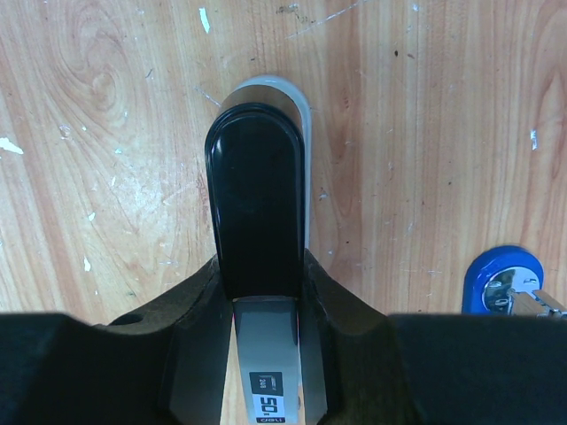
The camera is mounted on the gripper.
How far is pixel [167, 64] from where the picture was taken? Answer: approx. 0.139 metres
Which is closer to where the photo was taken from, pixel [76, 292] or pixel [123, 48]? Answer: pixel [123, 48]
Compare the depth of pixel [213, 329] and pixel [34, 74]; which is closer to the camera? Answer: pixel [213, 329]
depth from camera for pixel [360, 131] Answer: approx. 0.151 metres
